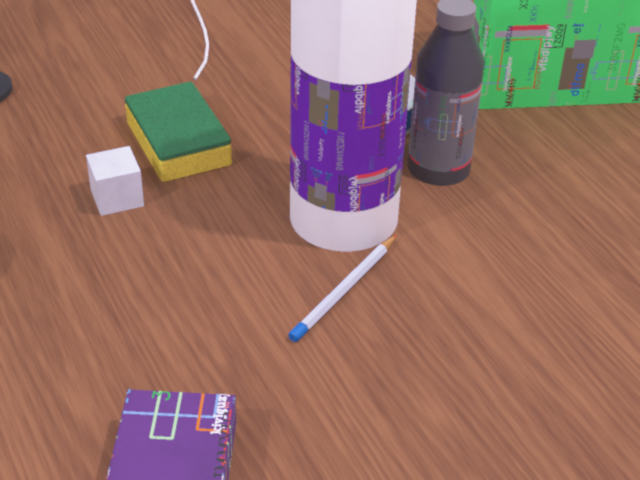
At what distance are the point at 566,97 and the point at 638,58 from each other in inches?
2.83

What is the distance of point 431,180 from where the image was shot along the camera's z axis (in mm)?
963

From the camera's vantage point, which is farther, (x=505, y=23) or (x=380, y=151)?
(x=505, y=23)

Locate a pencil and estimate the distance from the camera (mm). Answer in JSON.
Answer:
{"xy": [339, 291], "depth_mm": 851}

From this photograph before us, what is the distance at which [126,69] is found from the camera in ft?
3.582

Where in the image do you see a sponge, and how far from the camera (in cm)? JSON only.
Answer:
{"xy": [178, 131], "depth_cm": 96.8}

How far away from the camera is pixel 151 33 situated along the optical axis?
1.143m

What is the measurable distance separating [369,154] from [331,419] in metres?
0.199

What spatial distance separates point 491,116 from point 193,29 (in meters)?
0.319

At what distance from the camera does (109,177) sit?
905 mm

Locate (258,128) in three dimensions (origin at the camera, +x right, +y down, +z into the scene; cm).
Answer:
(-5.5, -10.0, 102.3)

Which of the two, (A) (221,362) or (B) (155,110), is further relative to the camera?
(B) (155,110)

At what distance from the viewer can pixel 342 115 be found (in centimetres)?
81.5

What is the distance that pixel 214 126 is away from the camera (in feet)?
3.196

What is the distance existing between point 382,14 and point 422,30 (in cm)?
40.2

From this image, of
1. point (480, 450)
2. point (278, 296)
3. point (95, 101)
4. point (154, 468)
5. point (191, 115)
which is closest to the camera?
point (154, 468)

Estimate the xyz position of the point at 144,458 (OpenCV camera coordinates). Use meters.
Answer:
(-0.108, 0.134, 0.703)

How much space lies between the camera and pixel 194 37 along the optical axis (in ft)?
3.737

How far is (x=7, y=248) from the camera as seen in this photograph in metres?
0.893
